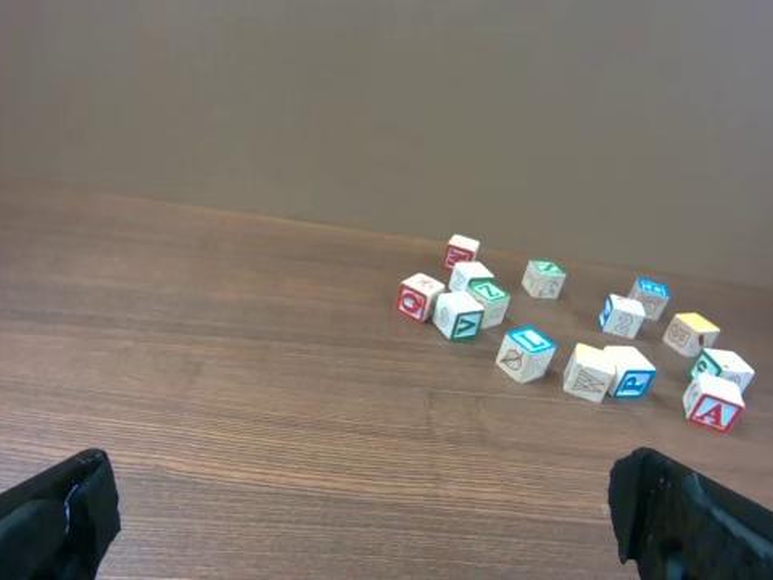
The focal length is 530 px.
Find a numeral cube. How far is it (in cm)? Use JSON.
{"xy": [527, 347], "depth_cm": 40.5}
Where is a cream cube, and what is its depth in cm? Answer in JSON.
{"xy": [588, 376], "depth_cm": 40.0}
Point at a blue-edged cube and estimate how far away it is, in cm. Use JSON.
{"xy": [635, 369], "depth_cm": 40.4}
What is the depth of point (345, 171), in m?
0.590
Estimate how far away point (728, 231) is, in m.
0.640
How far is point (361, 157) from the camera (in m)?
0.583
